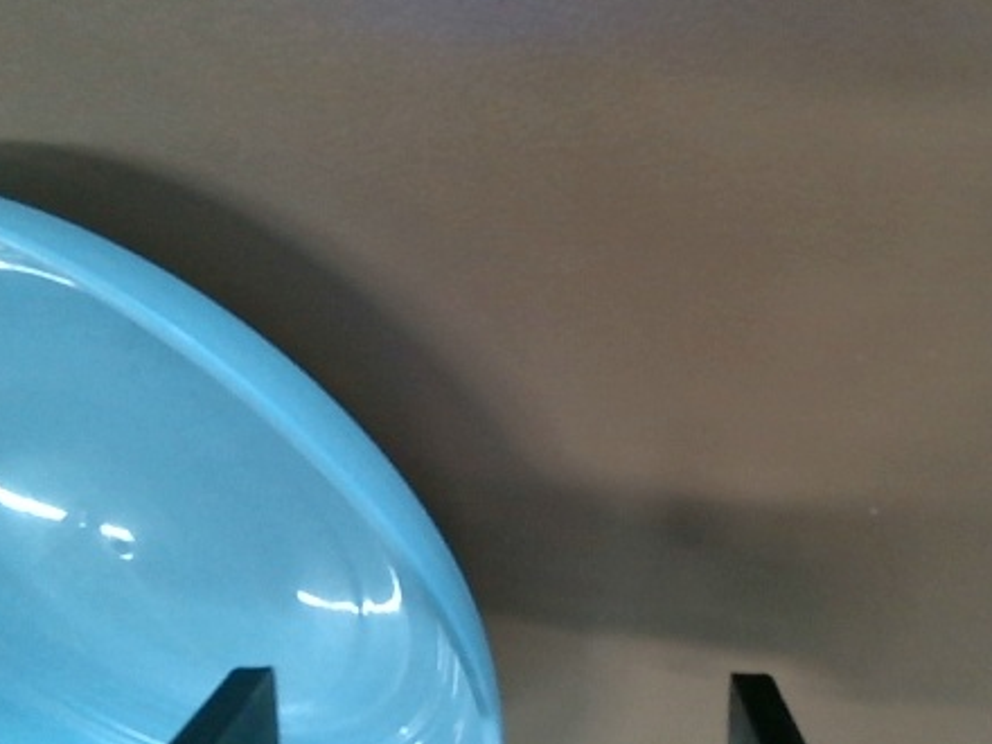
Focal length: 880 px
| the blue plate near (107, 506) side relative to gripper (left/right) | left |
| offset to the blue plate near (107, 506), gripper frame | left: 8.7 cm, up: 3.1 cm, forward: 2.5 cm |
